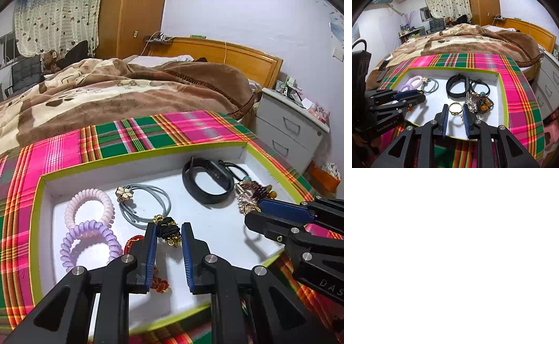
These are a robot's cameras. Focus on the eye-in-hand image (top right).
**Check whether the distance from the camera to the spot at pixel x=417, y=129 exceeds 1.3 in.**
Yes

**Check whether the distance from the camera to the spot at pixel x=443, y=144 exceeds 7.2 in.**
No

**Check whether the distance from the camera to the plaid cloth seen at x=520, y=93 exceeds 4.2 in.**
Yes

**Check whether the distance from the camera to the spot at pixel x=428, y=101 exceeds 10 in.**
No

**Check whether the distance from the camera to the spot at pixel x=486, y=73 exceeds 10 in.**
No

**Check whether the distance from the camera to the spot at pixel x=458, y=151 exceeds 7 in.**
No

